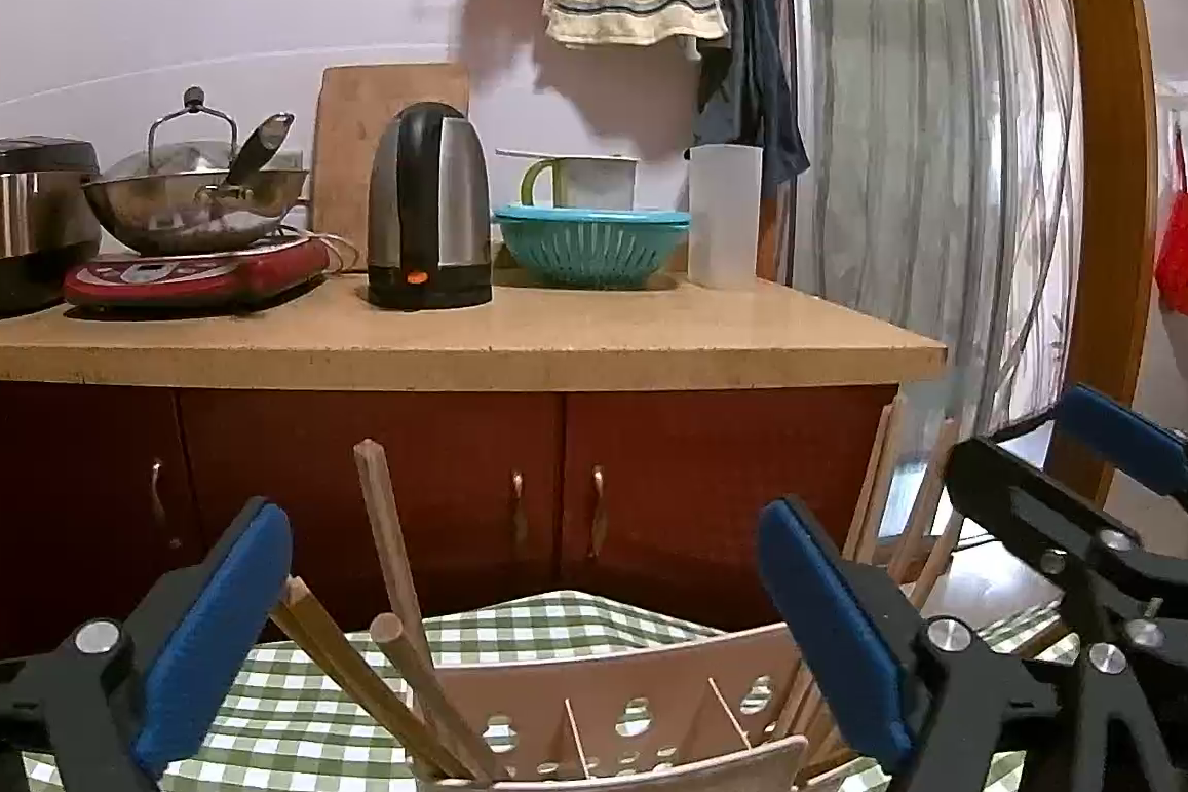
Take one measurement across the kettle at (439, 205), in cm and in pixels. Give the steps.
Actual size ≈ 14.0 cm
Endpoints: (369, 205), (489, 205)
Apparent size = 489 − 369 = 120 px
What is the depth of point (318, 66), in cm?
100.5
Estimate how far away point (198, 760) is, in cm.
28.3
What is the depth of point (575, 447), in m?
0.576
